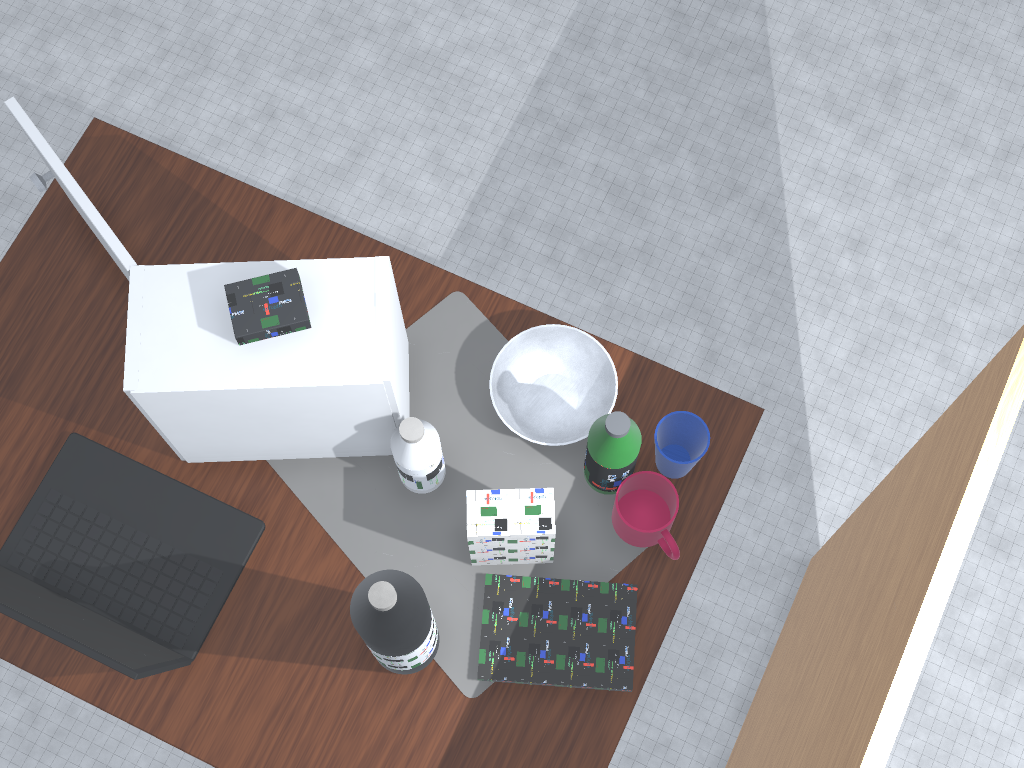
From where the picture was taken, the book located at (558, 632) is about 1.8m away.
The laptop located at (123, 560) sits 1.8m from the camera.
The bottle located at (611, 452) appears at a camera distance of 1.7m.
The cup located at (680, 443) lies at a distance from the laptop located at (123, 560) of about 0.8m.
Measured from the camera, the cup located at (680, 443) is 1.9m away.
